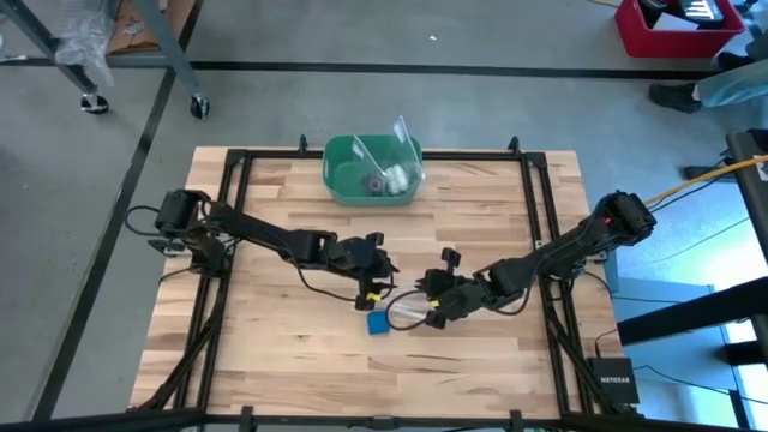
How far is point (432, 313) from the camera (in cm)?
83.9
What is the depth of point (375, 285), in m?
0.868
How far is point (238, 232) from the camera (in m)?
0.700
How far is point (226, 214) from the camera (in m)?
0.690
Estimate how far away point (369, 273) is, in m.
0.823
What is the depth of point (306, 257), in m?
0.770
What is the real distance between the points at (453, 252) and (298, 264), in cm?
34.9
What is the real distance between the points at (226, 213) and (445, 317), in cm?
51.3
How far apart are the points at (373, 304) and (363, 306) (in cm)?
2.5
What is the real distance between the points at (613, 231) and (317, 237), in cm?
57.9
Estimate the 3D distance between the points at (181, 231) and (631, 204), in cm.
80.2
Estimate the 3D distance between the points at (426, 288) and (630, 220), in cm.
40.1
